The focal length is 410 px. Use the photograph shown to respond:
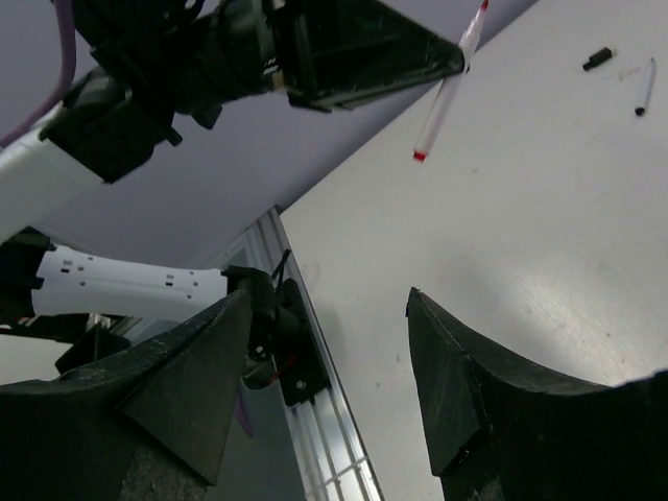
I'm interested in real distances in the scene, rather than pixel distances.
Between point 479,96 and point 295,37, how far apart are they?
498mm

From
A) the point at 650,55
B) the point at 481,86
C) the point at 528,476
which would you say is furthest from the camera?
the point at 481,86

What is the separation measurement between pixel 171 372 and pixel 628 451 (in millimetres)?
75

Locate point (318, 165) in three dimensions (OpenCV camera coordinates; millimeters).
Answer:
(-45, -158, 784)

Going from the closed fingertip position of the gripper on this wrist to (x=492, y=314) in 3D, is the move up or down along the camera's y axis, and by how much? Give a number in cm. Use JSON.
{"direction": "down", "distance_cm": 5.7}

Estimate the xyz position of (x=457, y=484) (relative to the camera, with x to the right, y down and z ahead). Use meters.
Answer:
(0.023, 0.048, 0.082)

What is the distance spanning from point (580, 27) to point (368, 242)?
0.444m

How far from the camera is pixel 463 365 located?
80 mm

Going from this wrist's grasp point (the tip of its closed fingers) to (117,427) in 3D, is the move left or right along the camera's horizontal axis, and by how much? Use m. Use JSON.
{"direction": "left", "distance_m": 0.029}

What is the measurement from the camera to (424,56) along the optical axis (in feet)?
0.741

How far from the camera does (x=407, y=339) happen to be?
20.06 inches

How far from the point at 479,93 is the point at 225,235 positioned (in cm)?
53.0

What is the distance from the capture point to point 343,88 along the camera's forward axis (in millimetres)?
236

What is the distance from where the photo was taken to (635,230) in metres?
0.421

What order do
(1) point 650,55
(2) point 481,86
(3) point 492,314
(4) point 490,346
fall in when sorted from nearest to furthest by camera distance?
1. (4) point 490,346
2. (3) point 492,314
3. (1) point 650,55
4. (2) point 481,86

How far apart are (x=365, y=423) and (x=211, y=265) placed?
0.489 metres

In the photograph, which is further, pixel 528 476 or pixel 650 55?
pixel 650 55

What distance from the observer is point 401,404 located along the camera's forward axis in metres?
0.473

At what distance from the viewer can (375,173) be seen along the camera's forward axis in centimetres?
69.6

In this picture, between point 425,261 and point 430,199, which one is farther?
point 430,199

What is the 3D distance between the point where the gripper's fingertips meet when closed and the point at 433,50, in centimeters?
15.7

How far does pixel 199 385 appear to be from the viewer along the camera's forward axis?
9.7 centimetres

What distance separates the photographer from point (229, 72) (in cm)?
26.0

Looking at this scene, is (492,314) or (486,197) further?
(486,197)

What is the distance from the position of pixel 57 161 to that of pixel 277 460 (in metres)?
0.429

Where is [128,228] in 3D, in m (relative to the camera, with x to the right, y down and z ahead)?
(-0.386, -0.037, 0.738)

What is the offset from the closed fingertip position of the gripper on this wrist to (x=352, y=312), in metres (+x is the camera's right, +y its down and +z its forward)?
(0.019, 0.072, 0.429)
